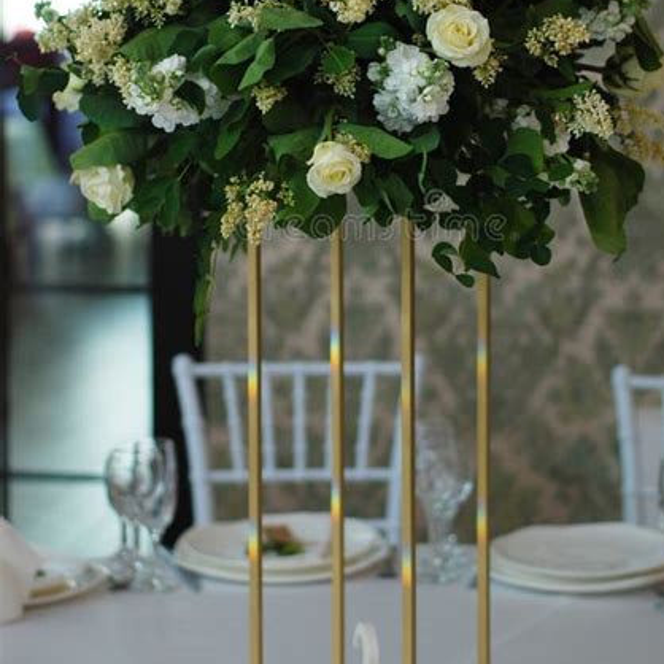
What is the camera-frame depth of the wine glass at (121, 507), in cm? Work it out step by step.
Edges: (118, 447), (120, 590)
True size across the view: about 21.1 cm
Apparent size = sqrt((120 - 118)^2 + (590 - 447)^2) = 143 px
Focal length: about 1670 px
Depth = focal length * true size / apparent size = 1670 * 21.1 / 143 = 246.4 cm
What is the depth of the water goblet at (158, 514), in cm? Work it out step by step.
Edges: (155, 438), (155, 590)
True size across the view: about 22.6 cm
Apparent size = 590 - 438 = 152 px
Depth = focal length * true size / apparent size = 1670 * 22.6 / 152 = 248.3 cm
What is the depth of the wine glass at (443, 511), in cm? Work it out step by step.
Edges: (443, 419), (447, 583)
True size across the view: about 25.3 cm
Apparent size = sqrt((447 - 443)^2 + (583 - 419)^2) = 164 px
Depth = focal length * true size / apparent size = 1670 * 25.3 / 164 = 257.6 cm
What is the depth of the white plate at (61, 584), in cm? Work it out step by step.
Edges: (29, 592), (108, 574)
True size across the view: about 11.6 cm
Apparent size = sqrt((108 - 29)^2 + (592 - 574)^2) = 81 px
Depth = focal length * true size / apparent size = 1670 * 11.6 / 81 = 239.2 cm
